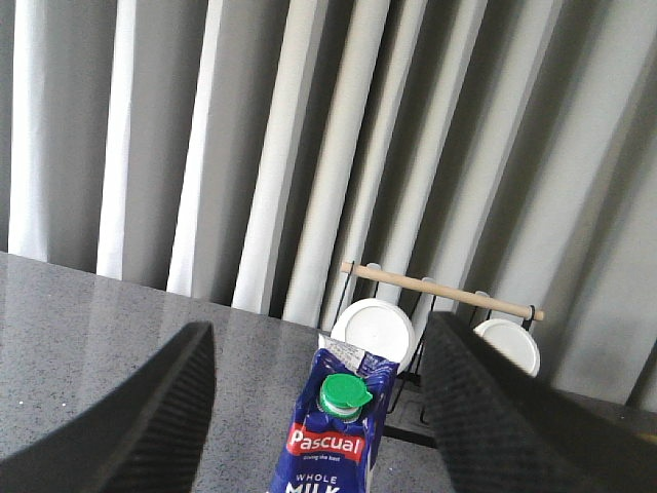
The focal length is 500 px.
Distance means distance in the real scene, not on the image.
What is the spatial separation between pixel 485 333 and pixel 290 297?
0.35 metres

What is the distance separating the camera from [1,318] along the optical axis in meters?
0.65

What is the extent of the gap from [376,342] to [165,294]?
40.3 centimetres

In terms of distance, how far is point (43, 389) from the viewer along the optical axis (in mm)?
552

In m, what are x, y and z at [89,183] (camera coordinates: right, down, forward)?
(-0.385, -0.065, 0.817)

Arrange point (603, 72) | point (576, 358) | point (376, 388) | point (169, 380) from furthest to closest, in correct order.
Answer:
1. point (576, 358)
2. point (603, 72)
3. point (376, 388)
4. point (169, 380)

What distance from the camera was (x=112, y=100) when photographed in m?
0.71

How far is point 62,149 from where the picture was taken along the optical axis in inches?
30.27

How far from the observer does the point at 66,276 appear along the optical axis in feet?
2.57

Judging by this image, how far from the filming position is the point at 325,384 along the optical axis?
13.77 inches

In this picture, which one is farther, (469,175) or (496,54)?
(469,175)

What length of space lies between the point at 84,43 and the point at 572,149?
704mm

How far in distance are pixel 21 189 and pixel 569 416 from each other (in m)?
0.87

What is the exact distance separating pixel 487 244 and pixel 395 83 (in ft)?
0.94

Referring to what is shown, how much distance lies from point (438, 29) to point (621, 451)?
2.200 feet

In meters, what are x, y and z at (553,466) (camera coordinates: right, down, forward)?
(0.029, 0.032, 0.066)

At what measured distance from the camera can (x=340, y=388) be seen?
34.7 cm

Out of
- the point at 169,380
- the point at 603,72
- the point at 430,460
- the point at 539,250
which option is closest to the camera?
the point at 169,380

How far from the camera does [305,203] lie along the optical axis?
789 mm

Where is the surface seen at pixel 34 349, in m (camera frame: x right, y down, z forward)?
(-0.354, 0.151, 0.610)

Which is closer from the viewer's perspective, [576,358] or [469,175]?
[469,175]

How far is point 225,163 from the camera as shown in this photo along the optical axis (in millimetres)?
754
